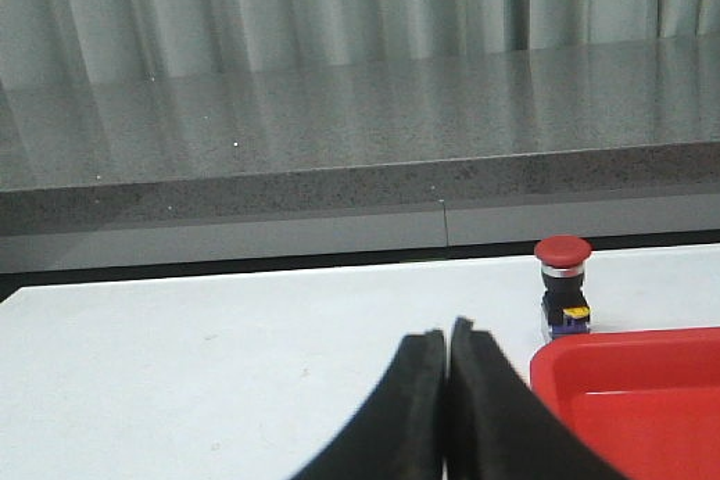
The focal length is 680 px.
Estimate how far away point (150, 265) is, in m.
0.662
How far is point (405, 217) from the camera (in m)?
0.634
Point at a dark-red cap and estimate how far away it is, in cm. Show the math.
Location: (556, 250)
Edges: (534, 251), (591, 251)
Size in pixels = 591 − 534 = 57 px
Actual size ≈ 3.7 cm
Distance from the camera = focal length × actual size ÷ size in pixels = 680 × 3.7 ÷ 57 = 44.1 cm
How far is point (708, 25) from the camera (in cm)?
116.8
